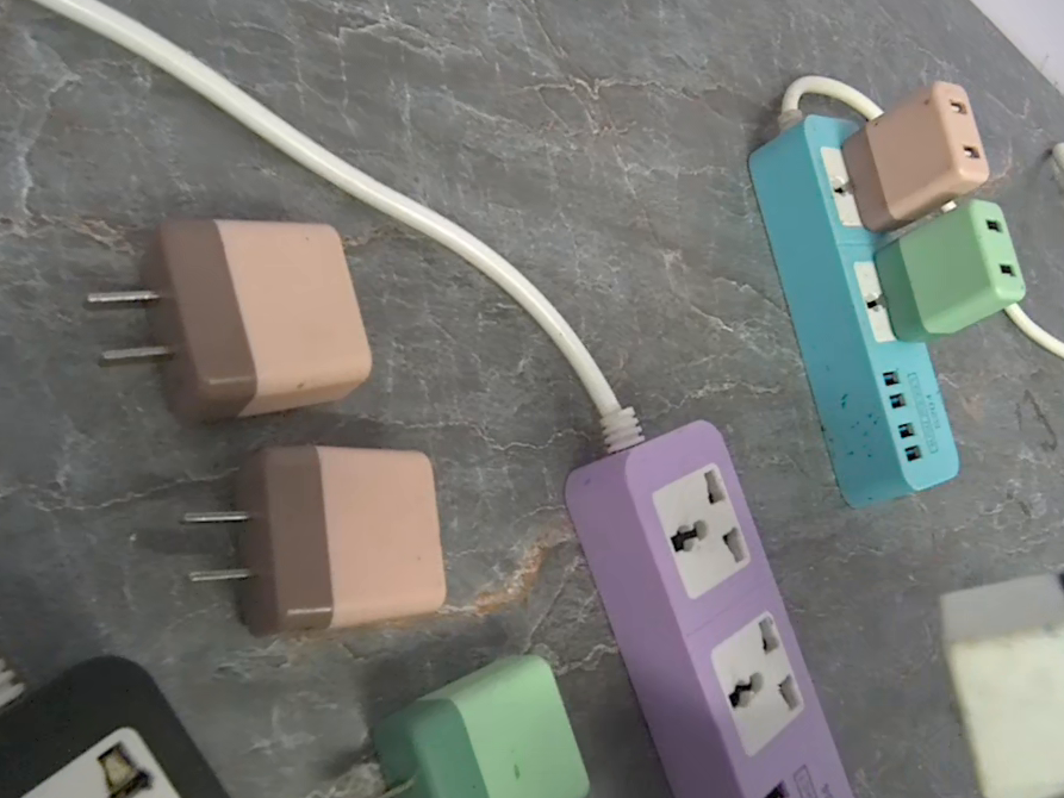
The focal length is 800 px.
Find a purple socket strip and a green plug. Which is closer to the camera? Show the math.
Purple socket strip: at (709, 644), depth ≈ 25.0 cm
Green plug: at (478, 754), depth ≈ 20.2 cm
Depths: 20.2 < 25.0
Closer to the camera: green plug
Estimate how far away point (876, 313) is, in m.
0.347
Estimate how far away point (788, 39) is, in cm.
41.1
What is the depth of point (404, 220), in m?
0.248
